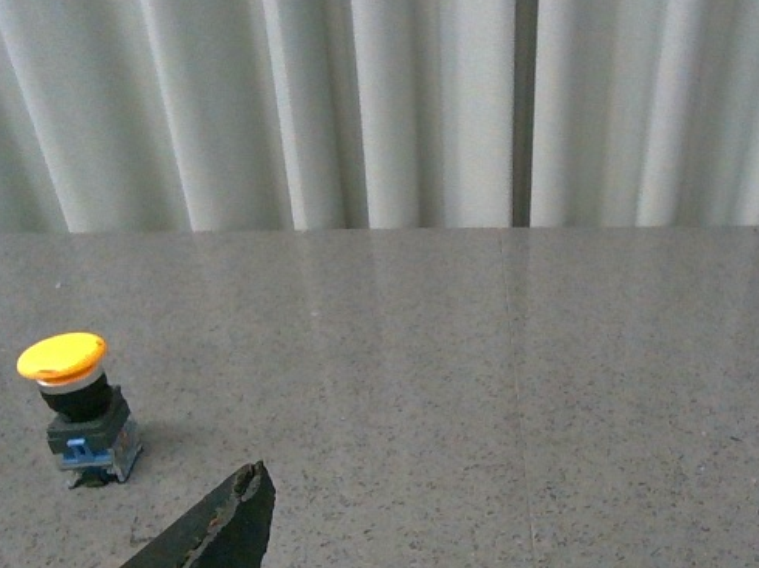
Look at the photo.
what's the forward distance to the yellow button located at x=68, y=356 from the fingertips along the gripper's axis
(Unit: millimetres)

178 millimetres

Sideways, where's the yellow button located at x=68, y=356 compared to the fingertips (millimetres)?

left by 196 millimetres

